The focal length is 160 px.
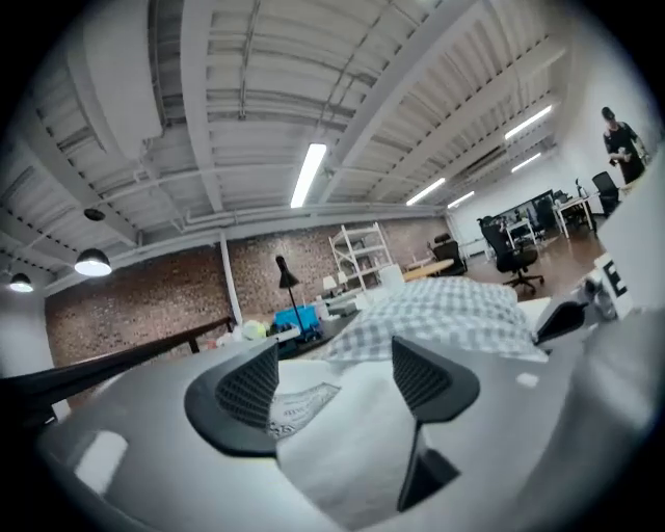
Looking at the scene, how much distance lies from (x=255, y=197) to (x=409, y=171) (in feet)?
10.273

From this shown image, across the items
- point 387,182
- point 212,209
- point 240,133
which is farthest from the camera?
point 387,182

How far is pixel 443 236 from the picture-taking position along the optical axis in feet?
9.703

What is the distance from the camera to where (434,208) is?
4698 millimetres

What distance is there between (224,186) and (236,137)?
3.013 ft

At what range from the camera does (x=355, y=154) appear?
1.984 m

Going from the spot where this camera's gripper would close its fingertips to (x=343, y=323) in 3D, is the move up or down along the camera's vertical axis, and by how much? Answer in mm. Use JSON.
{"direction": "down", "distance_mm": 324}

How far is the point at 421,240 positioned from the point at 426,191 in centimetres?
192.8

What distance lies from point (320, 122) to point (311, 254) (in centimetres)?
231.7

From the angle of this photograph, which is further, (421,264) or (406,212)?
(406,212)

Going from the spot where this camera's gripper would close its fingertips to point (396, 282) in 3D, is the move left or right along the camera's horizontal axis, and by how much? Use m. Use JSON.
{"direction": "right", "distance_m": 0.441}

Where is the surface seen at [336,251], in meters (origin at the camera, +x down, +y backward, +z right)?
(-0.226, -3.311, -0.025)

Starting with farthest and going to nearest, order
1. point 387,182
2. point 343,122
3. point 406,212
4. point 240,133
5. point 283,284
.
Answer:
point 406,212, point 387,182, point 343,122, point 240,133, point 283,284

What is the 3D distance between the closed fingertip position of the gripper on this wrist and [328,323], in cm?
100.7

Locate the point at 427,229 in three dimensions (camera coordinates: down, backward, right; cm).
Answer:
(-121.2, -517.5, 325.8)

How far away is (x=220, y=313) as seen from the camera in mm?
2257

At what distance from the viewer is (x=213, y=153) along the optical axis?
1.441m

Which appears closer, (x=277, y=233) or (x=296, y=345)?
(x=296, y=345)

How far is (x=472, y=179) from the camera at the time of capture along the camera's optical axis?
3.635 meters

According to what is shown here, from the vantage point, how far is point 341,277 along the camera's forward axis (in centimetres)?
276.9

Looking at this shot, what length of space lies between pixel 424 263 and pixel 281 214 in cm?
382.9

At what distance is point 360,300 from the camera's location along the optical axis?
1.263 m

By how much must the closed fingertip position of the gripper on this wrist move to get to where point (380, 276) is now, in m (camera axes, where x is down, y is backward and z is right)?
(0.058, -1.077, 0.328)

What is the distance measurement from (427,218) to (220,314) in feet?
22.130

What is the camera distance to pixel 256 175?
2.125 metres

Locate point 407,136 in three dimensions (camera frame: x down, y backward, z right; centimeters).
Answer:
(-221.6, -218.7, 123.6)
